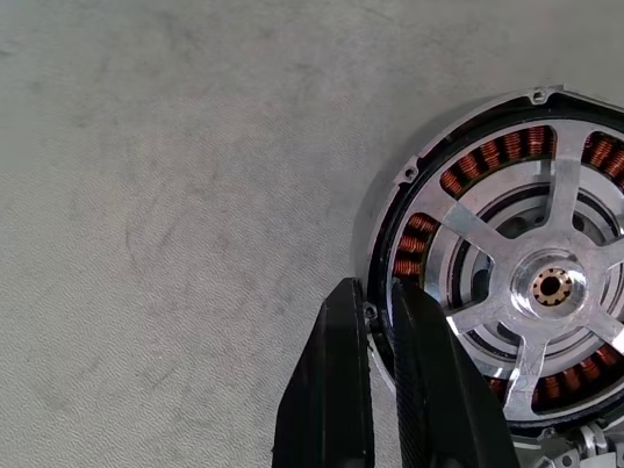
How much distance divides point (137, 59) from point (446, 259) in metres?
0.12

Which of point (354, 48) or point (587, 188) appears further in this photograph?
point (354, 48)

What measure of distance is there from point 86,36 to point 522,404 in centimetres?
17.8

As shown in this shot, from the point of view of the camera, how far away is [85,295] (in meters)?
0.14

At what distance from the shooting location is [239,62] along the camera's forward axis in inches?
6.15

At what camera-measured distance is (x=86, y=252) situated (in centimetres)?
14.4

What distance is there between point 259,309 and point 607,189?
0.330 ft

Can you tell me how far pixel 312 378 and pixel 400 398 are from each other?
18 mm

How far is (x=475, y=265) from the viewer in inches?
4.42

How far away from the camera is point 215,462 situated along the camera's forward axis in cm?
13.2

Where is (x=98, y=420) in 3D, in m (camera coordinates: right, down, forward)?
(-0.062, 0.054, 0.134)

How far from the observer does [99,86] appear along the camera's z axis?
6.10 inches

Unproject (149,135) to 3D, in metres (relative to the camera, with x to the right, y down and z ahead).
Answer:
(-0.054, -0.033, 0.151)

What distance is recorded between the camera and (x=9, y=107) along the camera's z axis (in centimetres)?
15.3

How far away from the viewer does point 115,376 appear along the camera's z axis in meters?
0.14

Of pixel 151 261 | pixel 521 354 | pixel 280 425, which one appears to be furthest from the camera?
pixel 151 261

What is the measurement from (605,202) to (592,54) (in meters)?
0.08

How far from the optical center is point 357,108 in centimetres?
15.4

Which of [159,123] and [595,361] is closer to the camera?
[595,361]

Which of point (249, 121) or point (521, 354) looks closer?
point (521, 354)

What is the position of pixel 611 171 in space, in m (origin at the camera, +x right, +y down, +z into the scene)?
(0.075, -0.016, 0.111)

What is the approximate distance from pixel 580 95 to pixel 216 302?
0.12 meters

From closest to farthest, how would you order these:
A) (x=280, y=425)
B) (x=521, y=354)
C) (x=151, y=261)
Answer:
(x=280, y=425)
(x=521, y=354)
(x=151, y=261)
